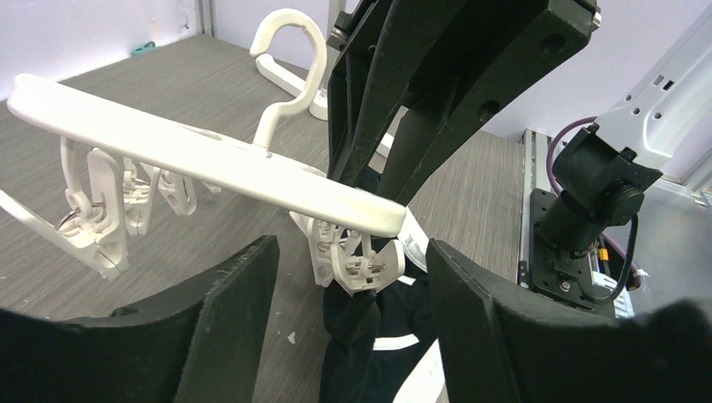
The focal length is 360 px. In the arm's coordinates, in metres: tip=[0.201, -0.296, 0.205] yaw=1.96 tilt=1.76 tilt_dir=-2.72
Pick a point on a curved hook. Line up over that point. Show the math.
Curved hook: pixel (285, 17)
Spot straight below the gripper: (349, 247)
Error right in the picture ≈ -0.049 m
Error up in the picture ≈ 0.139 m
Picture right, in the arm's axes = (cos(yaw), sin(yaw)) = (cos(1.96), sin(1.96)) = (-0.379, 0.925)
Picture up, in the arm's axes = (-sin(yaw), cos(yaw)) = (-0.925, -0.379)
Move = error right × picture right + error up × picture up = -0.049 × (-0.379, 0.925) + 0.139 × (-0.925, -0.379) = (-0.110, -0.098) m
Goal = tip + move = (0.201, -0.296) + (-0.110, -0.098) = (0.091, -0.394) m
Length of the move = √((-0.110)² + (-0.098)²) = 0.147 m
Lined up already (within 0.02 m)? 0.147 ≥ 0.02, so no
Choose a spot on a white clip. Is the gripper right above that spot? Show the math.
White clip: pixel (87, 234)
Spot straight below the gripper: (349, 247)
Error right in the picture ≈ -0.092 m
Error up in the picture ≈ -0.015 m (measured in the arm's xy plane; from this camera angle, the point appears above the landing spot)
Picture right, in the arm's axes = (cos(yaw), sin(yaw)) = (cos(1.96), sin(1.96)) = (-0.379, 0.925)
Picture up, in the arm's axes = (-sin(yaw), cos(yaw)) = (-0.925, -0.379)
Move = error right × picture right + error up × picture up = -0.092 × (-0.379, 0.925) + (-0.015) × (-0.925, -0.379) = (0.049, -0.079) m
Goal = tip + move = (0.201, -0.296) + (0.049, -0.079) = (0.250, -0.375) m
Length of the move = √(0.049² + (-0.079)²) = 0.093 m
Lined up (within 0.02 m)? 0.093 ≥ 0.02, so no
